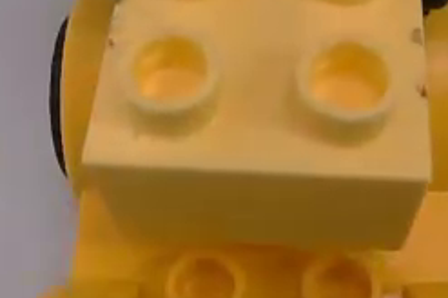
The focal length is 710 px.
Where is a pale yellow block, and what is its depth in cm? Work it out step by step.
Position in the image: (265, 60)
Endpoints: (103, 58), (426, 74)
Span in pixels = √((426 − 103)² + (74 − 58)²) = 323 px
True span ≈ 3.2 cm
Distance = focal length × true span / span in pixels = 710 × 3.2 / 323 = 7.0 cm
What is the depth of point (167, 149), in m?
0.067
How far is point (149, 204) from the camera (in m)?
0.073
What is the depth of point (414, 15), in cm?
7.2
